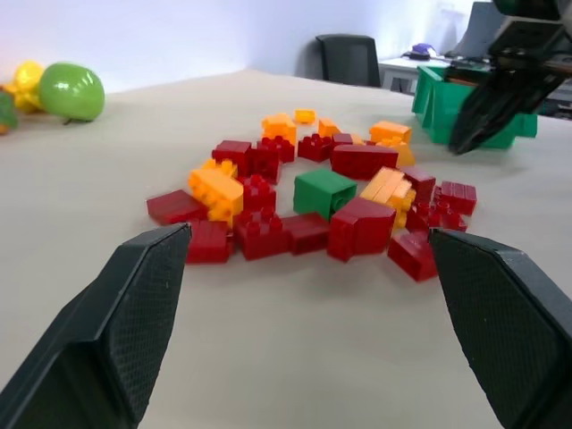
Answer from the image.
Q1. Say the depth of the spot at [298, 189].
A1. 29.1 centimetres.

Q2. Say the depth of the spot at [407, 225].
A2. 27.7 centimetres.

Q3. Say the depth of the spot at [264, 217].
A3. 24.6 centimetres.

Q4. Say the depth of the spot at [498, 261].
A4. 7.3 centimetres.

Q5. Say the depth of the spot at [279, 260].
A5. 24.1 centimetres.

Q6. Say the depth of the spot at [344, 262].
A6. 24.3 centimetres.

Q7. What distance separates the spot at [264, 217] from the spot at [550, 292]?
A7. 19.3 centimetres.

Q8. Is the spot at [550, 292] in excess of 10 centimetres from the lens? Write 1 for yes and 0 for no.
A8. 0

